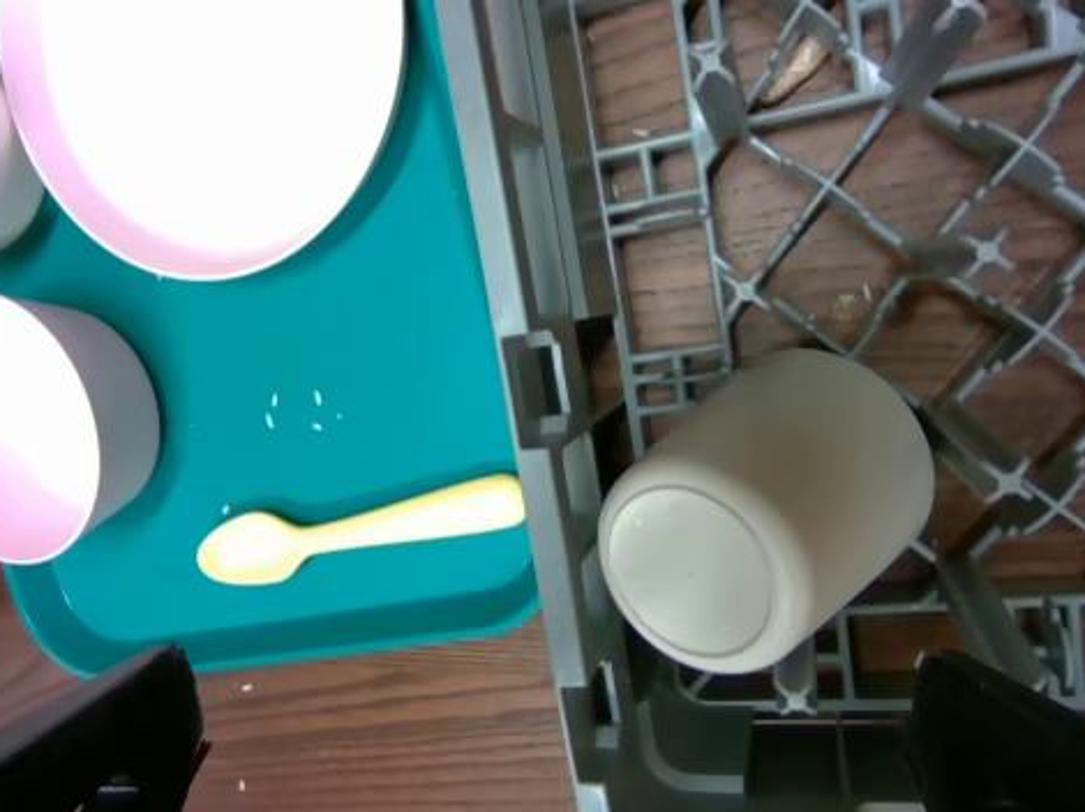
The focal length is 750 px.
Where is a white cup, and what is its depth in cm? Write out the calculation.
Position in the image: (772, 504)
Opposite edges: (686, 423), (848, 601)
Size in the image = √((848 − 686)² + (601 − 423)²) = 241 px
Real size ≈ 5.7 cm
Distance from the camera = focal length × real size ÷ size in the image = 750 × 5.7 ÷ 241 = 17.7 cm
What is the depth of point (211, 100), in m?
0.307
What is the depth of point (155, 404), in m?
0.344
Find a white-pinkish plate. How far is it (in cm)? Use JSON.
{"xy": [201, 107], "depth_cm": 30.9}
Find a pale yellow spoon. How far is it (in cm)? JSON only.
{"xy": [259, 545], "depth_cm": 33.1}
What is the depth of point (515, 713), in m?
0.328
